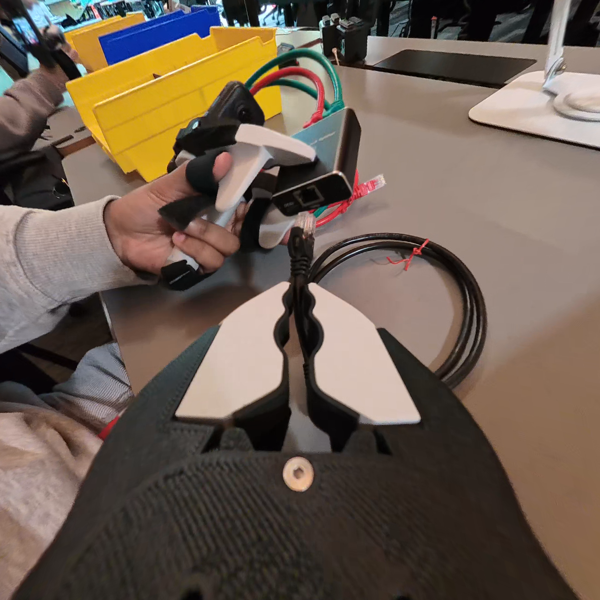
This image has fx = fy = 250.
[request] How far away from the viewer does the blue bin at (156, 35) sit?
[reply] 60.7 centimetres
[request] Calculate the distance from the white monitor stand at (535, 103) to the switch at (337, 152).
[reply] 36.1 centimetres
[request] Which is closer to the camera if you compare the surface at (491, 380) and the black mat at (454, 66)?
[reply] the surface at (491, 380)
